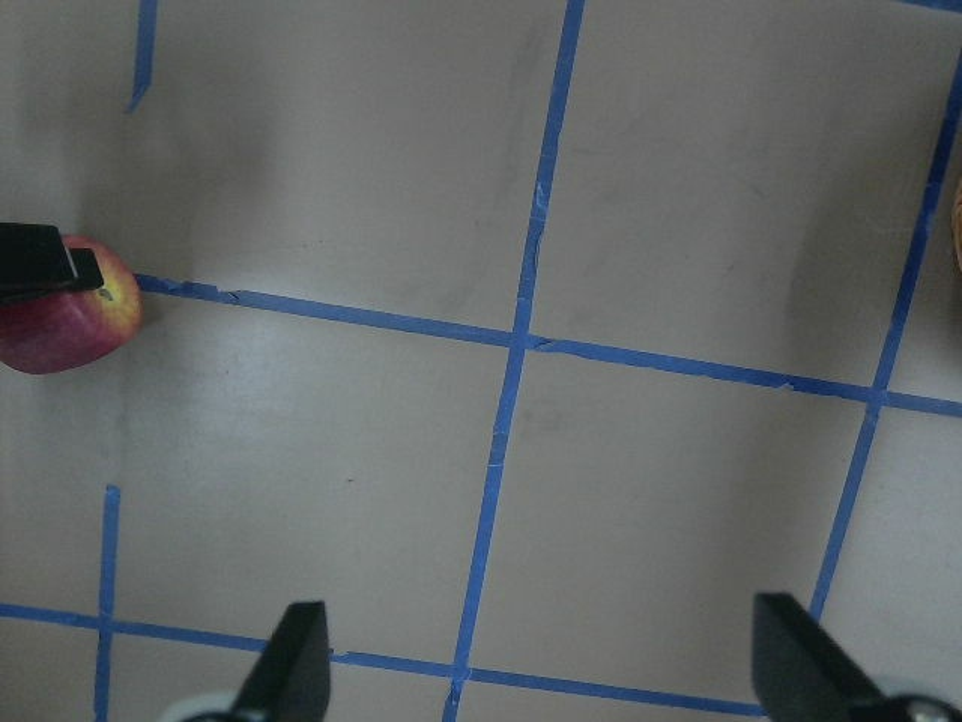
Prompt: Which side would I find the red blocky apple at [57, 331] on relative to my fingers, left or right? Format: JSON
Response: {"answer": "left"}

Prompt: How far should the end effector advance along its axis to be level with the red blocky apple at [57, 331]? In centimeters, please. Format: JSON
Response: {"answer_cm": 21.6}

